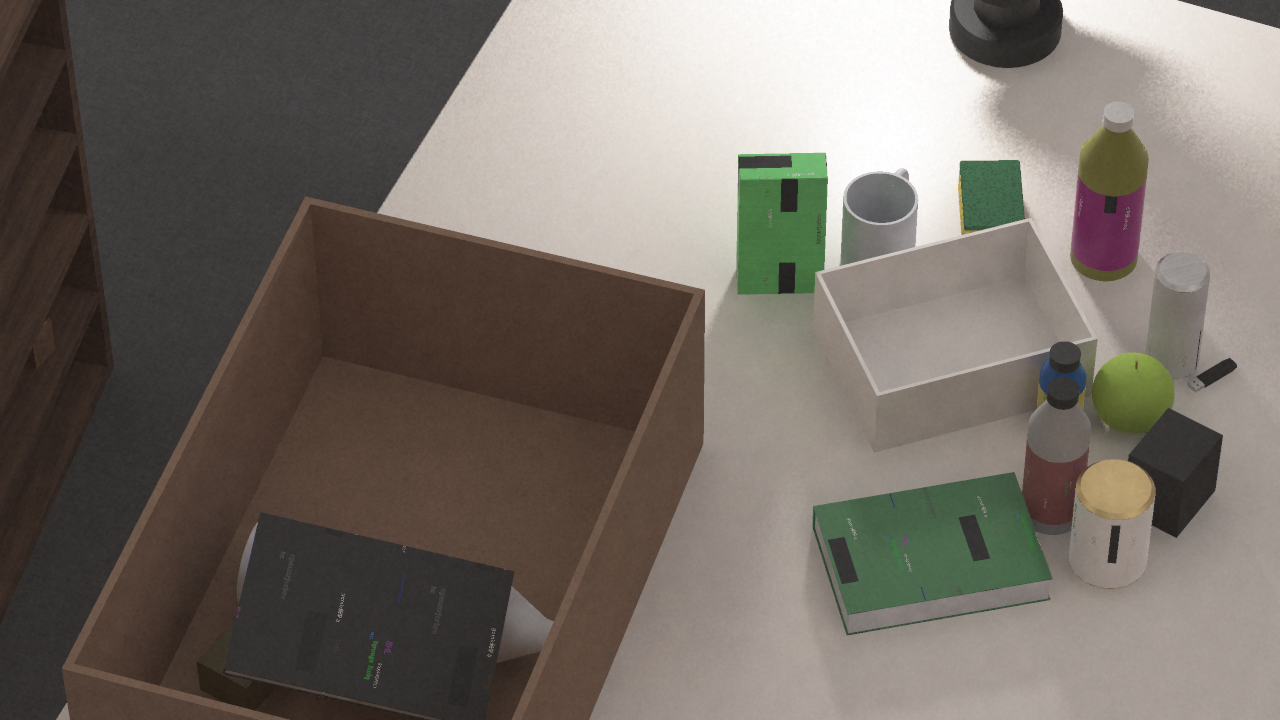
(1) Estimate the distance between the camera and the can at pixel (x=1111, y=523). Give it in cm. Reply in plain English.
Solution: 423 cm, roughly.
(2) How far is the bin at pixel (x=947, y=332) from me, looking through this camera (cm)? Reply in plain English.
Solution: About 452 cm from the camera.
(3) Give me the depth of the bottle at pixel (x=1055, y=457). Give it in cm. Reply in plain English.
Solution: Maybe 427 cm.
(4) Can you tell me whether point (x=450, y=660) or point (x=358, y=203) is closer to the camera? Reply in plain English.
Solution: Point (x=450, y=660) is closest.
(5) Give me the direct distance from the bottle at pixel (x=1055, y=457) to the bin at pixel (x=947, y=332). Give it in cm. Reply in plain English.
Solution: Close to 29 cm.
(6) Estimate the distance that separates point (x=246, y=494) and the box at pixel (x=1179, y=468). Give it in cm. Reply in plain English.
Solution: It's about 89 cm.
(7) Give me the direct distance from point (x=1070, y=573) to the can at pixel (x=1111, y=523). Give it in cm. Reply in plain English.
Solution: Estimated: 11 cm.
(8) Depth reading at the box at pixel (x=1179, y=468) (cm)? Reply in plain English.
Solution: Roughly 430 cm.
